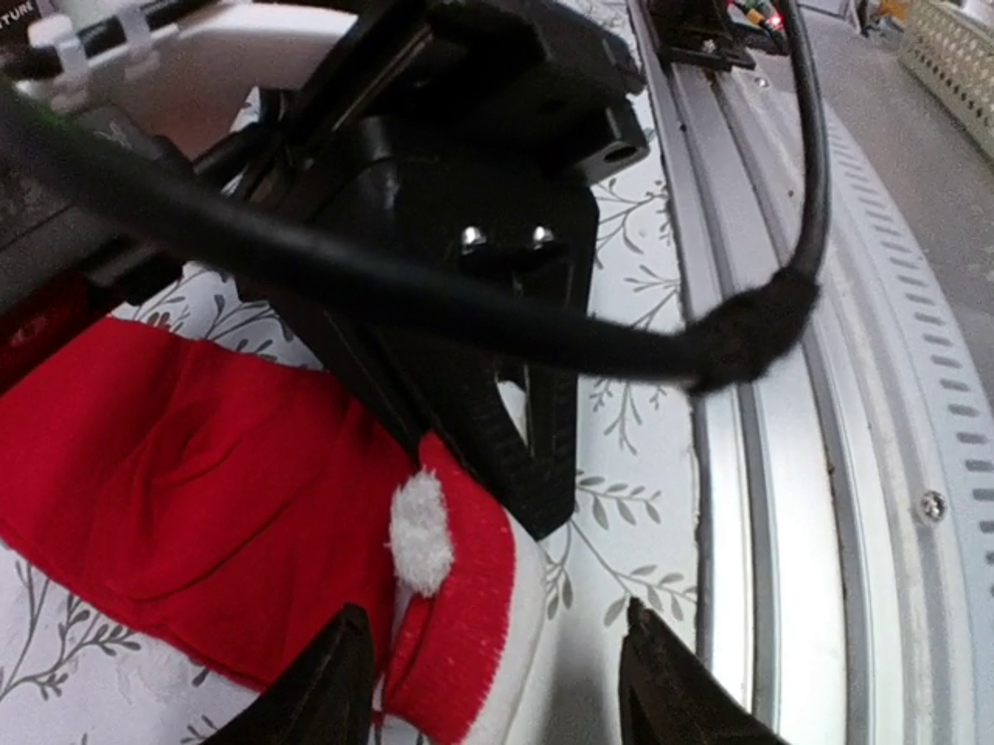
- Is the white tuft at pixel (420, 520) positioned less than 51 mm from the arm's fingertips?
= Yes.
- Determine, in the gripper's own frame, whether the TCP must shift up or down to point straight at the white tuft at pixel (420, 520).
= Up.
